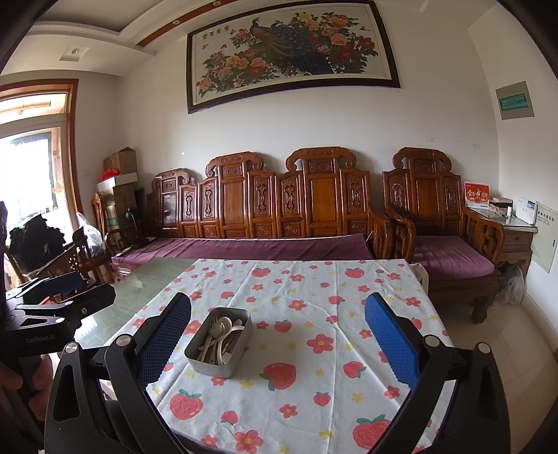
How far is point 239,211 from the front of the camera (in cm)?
169.5

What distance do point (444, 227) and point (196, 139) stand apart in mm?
2191

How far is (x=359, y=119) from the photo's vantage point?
134.8 cm

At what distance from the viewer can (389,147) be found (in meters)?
1.359

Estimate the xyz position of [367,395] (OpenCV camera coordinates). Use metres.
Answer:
(0.185, 0.327, 0.323)

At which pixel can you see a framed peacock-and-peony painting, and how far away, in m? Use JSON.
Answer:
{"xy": [293, 52], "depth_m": 1.246}

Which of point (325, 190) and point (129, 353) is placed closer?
point (129, 353)

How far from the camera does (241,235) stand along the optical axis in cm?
170.9

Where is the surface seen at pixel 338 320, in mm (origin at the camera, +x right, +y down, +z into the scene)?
(173, 243, 566)

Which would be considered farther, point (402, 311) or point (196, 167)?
point (196, 167)

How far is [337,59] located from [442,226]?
1.504 metres

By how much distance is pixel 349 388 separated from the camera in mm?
352

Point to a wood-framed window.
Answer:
(31, 168)

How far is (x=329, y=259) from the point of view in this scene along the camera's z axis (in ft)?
3.847

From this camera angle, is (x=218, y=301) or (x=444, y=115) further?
(x=444, y=115)

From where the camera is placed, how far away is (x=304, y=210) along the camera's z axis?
156.0 centimetres

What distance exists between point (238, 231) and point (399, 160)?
4.498 feet

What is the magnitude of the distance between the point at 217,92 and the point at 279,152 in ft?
2.633

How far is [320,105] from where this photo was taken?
138.4 centimetres
